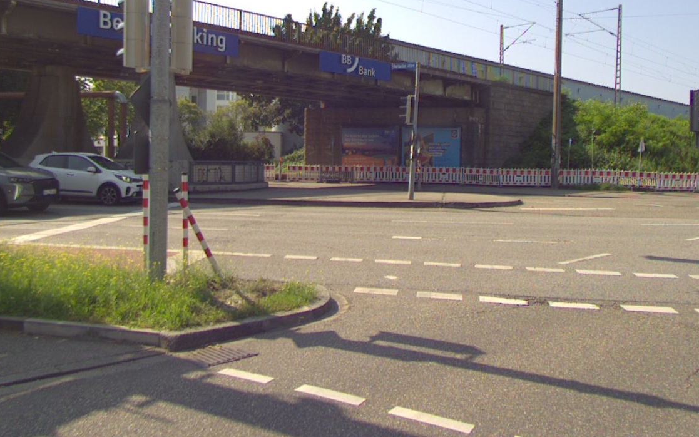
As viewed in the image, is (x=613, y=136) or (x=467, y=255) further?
(x=613, y=136)

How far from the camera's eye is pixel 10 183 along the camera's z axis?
46.4ft

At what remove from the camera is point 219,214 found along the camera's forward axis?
15.3 meters

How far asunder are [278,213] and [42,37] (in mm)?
11653

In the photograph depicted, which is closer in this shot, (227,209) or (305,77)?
(227,209)

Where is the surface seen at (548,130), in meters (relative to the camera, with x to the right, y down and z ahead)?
(12.76, -5.50, 40.45)

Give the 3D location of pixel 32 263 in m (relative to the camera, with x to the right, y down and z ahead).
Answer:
(-3.40, 0.47, 6.54)

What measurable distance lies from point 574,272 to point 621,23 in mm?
49140

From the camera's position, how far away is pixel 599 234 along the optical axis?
12.5m

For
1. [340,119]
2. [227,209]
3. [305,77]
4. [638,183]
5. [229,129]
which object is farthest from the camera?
[229,129]

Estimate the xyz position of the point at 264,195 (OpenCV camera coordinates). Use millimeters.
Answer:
(-2704, -696, 19517)

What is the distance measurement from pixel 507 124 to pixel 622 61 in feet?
57.2

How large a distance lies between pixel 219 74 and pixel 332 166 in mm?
10780

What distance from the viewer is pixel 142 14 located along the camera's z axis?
6.12m

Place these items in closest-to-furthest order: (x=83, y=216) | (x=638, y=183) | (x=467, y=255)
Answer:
(x=467, y=255) → (x=83, y=216) → (x=638, y=183)

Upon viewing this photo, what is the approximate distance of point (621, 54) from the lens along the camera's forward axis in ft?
168

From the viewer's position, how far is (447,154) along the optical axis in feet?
127

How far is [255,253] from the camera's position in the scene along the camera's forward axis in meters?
9.40

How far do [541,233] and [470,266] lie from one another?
449cm

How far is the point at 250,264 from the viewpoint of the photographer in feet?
27.9

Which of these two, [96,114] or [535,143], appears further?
[96,114]

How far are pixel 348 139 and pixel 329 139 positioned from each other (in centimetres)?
126

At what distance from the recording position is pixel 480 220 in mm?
15023
